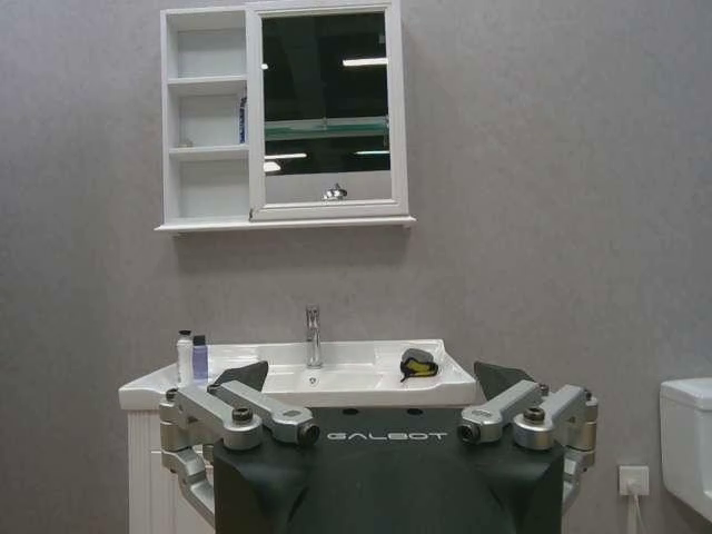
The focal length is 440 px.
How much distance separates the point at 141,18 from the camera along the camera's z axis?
56.88 inches

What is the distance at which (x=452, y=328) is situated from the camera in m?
1.393

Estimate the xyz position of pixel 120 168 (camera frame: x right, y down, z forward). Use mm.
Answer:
(-769, -340, 1444)

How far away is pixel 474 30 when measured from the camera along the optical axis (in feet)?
4.559

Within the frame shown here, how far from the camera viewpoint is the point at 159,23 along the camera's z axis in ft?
4.732

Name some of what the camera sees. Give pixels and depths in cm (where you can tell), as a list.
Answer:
- dark towel (419, 362): 118.5 cm
- cabinet (205, 122): 142.2 cm
- white washbasin (345, 383)

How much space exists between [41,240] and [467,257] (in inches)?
55.80

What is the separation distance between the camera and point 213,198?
4.692ft

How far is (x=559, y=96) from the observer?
138.2 centimetres

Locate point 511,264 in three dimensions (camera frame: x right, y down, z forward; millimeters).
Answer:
(513, -19, 1387)

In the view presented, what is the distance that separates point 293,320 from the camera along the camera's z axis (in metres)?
1.412

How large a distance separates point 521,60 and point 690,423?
47.18 inches

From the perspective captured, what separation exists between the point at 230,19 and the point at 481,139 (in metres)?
0.882

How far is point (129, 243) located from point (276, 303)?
53.3 centimetres

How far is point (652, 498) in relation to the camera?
4.396 feet
